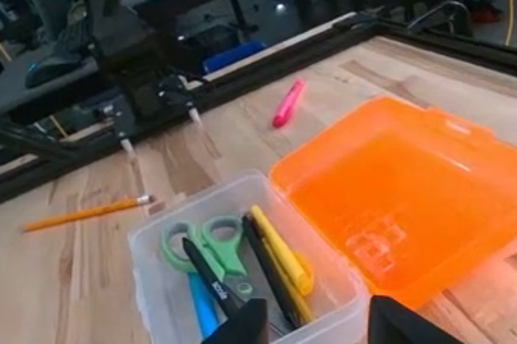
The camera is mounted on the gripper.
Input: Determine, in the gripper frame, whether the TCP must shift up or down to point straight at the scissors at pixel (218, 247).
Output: Down.
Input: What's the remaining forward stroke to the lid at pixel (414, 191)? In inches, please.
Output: 11.3 inches.
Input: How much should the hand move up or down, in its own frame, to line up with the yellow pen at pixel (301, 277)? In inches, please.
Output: Down 3.8 inches.
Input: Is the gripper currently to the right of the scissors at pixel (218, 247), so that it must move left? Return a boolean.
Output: True
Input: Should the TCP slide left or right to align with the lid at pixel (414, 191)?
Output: Right.
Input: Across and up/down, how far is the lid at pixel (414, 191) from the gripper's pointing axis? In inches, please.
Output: Right 4.1 inches; down 2.1 inches.
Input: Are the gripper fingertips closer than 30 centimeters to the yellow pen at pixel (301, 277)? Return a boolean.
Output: True
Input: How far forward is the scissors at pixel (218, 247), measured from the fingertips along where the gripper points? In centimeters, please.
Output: 27.3 centimeters.
